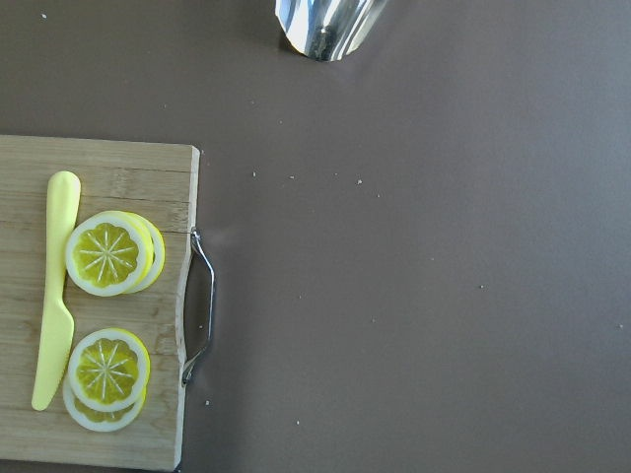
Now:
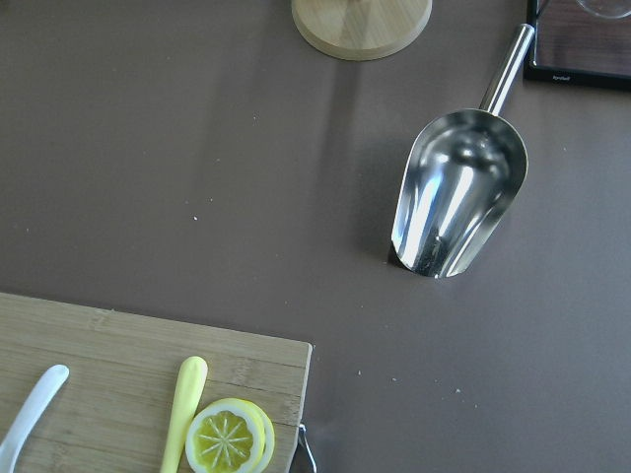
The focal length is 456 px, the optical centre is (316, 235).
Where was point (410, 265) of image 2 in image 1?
[302, 50]
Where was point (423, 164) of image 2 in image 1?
out of view
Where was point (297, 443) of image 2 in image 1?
[191, 250]
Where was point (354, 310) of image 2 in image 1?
[243, 108]
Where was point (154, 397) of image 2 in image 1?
[26, 220]
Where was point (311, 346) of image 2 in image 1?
[196, 149]
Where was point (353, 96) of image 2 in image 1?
out of view
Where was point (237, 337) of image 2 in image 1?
[109, 147]
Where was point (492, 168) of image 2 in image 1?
out of view
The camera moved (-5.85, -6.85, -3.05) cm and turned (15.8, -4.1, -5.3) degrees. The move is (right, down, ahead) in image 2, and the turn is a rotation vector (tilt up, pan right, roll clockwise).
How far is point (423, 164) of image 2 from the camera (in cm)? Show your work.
Match in image 1: out of view, so can't triangulate
Depth ≈ 40.3 cm
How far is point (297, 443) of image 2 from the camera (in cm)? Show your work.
Match in image 1: (191, 250)
Lens distortion: small
With the camera's turn undone = (191, 250) rotated by (-15.8, 4.1, 5.3) degrees = (214, 368)
Shift in x = 214 - 297 = -83 px
Pixels from centre = 214 - 316 = -102 px
Depth = (focal length × move right - pixels from centre × move ahead) / shift = (456 × (-5.85) - (-102) × (-3.05)) / (-83) = (-2667.6 - 311.1) / (-83) = -2978.7 / (-83) = 35.9 cm
